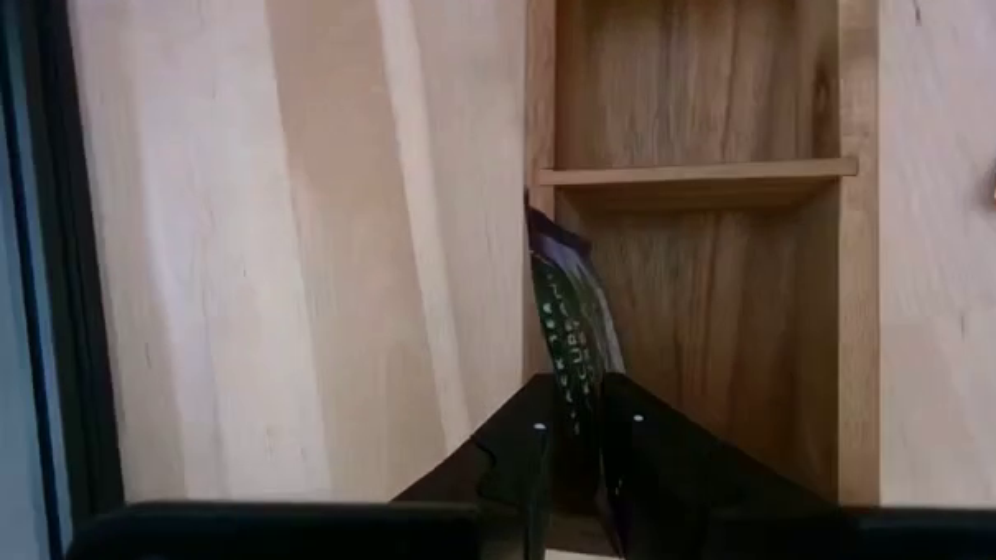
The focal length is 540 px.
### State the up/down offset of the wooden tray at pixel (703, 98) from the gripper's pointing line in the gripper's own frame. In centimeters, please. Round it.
up 6

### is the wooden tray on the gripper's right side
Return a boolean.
true

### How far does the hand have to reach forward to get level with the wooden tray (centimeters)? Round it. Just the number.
7

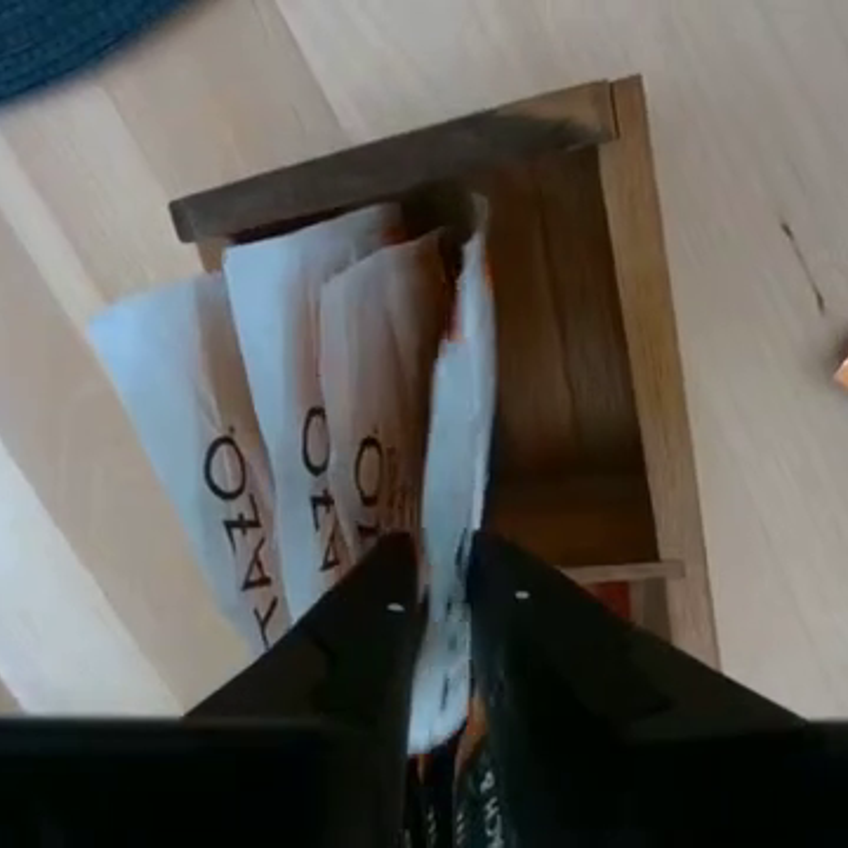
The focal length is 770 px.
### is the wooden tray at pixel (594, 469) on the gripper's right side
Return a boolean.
true

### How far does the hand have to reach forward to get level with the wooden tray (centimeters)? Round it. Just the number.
7

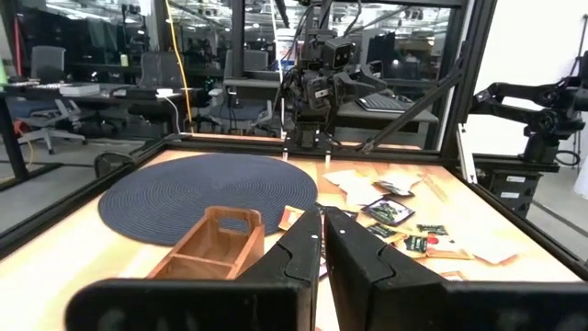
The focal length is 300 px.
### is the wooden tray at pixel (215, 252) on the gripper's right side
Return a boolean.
false

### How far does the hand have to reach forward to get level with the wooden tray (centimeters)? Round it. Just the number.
22

